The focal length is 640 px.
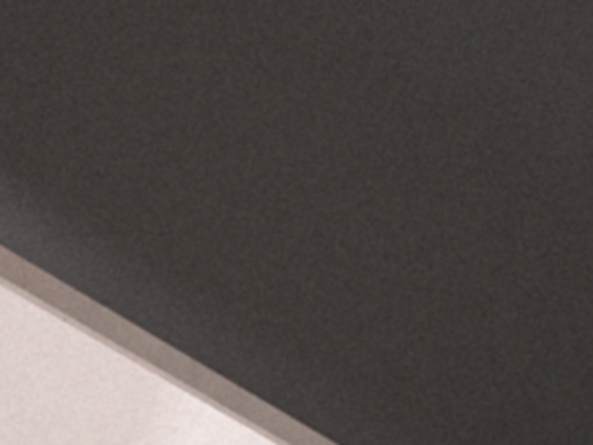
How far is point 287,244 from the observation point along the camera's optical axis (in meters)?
0.978

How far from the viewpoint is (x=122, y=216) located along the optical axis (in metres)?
0.915

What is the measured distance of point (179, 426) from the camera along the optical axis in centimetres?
23.9

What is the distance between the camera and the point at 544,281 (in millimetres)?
1079

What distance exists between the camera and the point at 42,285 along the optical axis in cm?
22.9

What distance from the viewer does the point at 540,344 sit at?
110.9 centimetres

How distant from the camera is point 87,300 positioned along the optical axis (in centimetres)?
24.3

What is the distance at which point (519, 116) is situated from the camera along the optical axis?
99.8 centimetres

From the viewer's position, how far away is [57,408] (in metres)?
0.227

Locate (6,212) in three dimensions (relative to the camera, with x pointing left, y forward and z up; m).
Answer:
(0.422, 0.878, 0.016)

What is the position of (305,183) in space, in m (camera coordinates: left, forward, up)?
(-0.008, 0.959, 0.054)
